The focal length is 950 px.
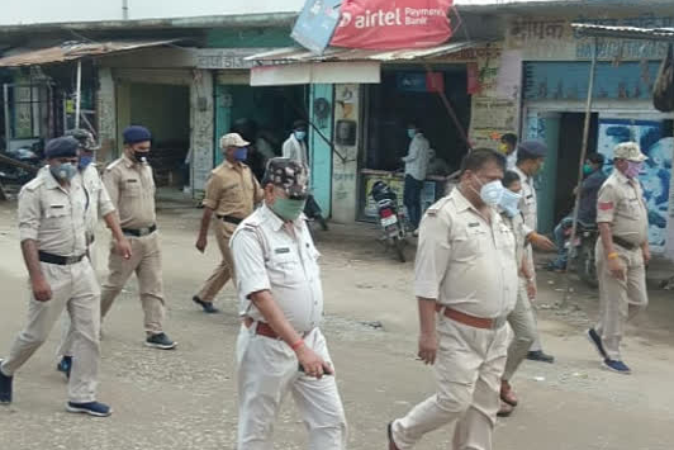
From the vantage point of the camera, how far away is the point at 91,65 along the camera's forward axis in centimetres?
1964

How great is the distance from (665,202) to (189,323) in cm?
634

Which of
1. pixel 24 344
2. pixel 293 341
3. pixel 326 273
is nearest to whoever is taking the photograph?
pixel 293 341

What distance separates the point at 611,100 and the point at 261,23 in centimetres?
619

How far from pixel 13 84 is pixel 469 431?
19.2 meters

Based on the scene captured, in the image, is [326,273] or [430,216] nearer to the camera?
[430,216]

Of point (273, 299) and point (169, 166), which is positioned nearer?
point (273, 299)

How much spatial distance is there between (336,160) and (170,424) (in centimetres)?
1001

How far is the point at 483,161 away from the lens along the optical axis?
190 inches

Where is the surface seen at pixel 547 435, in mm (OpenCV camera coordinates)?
(1306, 1302, 5837)

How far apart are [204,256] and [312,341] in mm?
8308

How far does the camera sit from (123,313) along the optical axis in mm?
8960

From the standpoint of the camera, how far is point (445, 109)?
49.2 feet

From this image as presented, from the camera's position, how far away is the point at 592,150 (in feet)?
42.2

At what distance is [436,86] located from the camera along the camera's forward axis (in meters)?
13.3

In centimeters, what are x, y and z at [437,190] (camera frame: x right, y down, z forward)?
(150, -51, 1422)

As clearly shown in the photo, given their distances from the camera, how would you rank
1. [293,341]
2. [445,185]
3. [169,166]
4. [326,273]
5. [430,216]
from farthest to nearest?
[169,166]
[445,185]
[326,273]
[430,216]
[293,341]

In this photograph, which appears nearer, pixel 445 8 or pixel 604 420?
pixel 604 420

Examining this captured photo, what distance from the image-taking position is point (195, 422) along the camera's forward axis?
586 cm

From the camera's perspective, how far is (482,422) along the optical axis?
188 inches

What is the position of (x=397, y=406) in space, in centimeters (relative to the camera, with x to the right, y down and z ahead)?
(40, 122, 636)

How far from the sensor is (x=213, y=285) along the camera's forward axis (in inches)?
358

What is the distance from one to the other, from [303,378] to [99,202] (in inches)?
119
